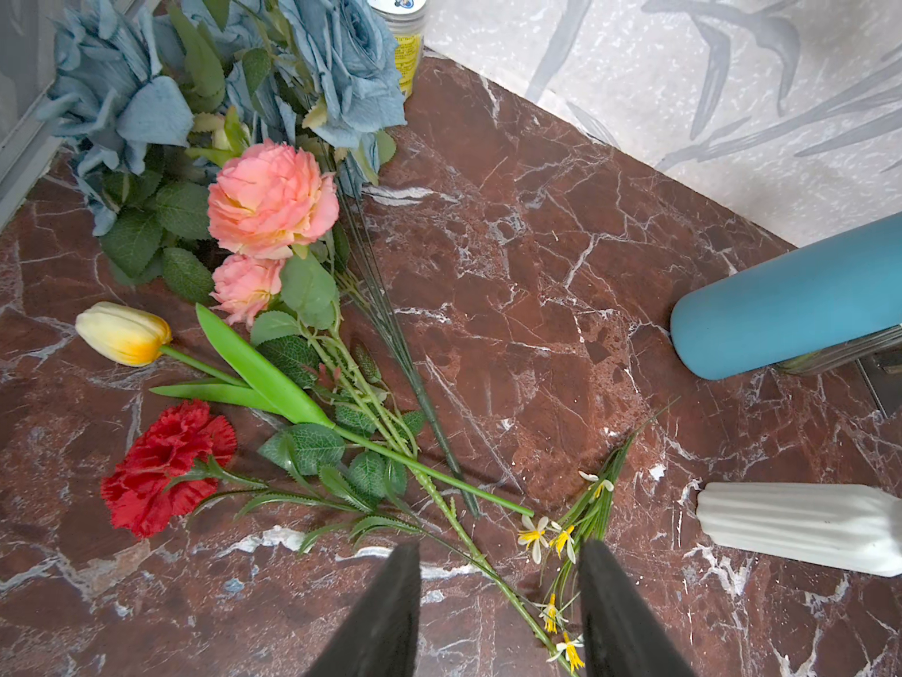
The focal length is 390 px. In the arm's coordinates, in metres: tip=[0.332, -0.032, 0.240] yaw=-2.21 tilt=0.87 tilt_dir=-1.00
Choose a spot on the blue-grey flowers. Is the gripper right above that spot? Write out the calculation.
Blue-grey flowers: pixel (334, 65)
Spot straight below the gripper: (388, 510)
Error right in the picture ≈ -0.067 m
Error up in the picture ≈ 0.227 m
Picture right, in the arm's axes = (cos(yaw), sin(yaw)) = (cos(-2.21), sin(-2.21)) = (-0.597, -0.803)
Picture up, in the arm's axes = (-sin(yaw), cos(yaw)) = (0.803, -0.597)
Move = error right × picture right + error up × picture up = -0.067 × (-0.597, -0.803) + 0.227 × (0.803, -0.597) = (0.222, -0.082) m
New position = tip + move = (0.332, -0.032) + (0.222, -0.082) = (0.554, -0.114) m
Distance to move = √(0.222² + (-0.082)²) = 0.237 m
Lined up (within 0.02 m)? 0.237 ≥ 0.02, so no
